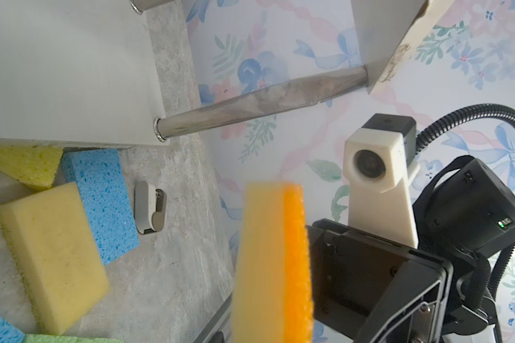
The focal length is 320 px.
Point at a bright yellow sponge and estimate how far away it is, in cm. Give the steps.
Pixel: (42, 222)
Edges: (34, 194), (76, 320)
Apparent size = sqrt((76 - 34)^2 + (320 - 194)^2) = 133 px
Actual size: about 11.5 cm
Depth = focal length * actual size / apparent size = 320 * 11.5 / 133 = 27.7 cm
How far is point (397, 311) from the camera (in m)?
0.172
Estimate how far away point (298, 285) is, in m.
0.081
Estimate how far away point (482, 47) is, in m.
0.692
